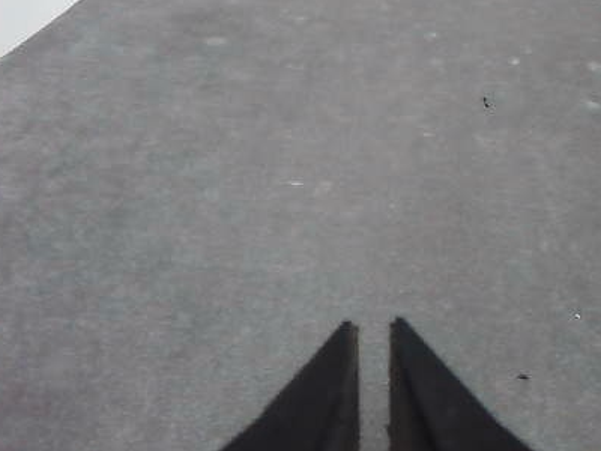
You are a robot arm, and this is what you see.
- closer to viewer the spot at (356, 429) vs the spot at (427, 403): the spot at (427, 403)
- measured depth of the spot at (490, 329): 29.3 cm
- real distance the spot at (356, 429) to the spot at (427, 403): 2.6 cm
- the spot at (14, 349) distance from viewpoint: 28.8 cm
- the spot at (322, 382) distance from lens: 10.0 cm
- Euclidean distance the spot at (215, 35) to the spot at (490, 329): 36.3 cm
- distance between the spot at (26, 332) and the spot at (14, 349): 0.9 cm
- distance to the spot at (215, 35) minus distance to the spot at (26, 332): 26.0 cm
